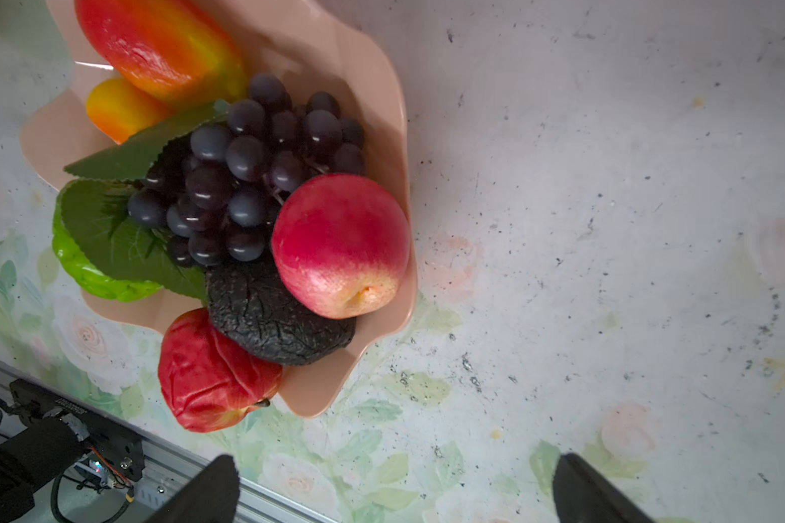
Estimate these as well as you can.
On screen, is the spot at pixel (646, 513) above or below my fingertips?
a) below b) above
a
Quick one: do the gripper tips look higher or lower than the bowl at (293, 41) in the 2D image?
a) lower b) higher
a
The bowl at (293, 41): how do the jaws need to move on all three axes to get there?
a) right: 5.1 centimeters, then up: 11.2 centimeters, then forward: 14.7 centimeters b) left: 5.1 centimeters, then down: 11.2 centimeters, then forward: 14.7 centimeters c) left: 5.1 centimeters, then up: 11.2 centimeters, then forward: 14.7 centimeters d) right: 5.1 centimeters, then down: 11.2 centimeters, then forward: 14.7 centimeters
c
